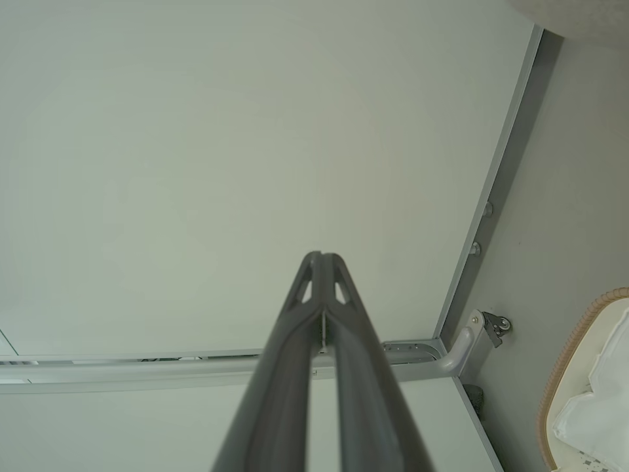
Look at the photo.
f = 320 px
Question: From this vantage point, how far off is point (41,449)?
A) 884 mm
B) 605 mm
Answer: B

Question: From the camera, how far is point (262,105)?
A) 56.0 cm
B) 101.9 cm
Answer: A

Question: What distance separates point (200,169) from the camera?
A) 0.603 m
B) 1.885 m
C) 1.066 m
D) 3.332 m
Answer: A

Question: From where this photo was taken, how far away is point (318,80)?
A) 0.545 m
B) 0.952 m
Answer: A

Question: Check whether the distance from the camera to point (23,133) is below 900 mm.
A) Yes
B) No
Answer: A

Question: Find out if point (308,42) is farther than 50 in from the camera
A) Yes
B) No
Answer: B

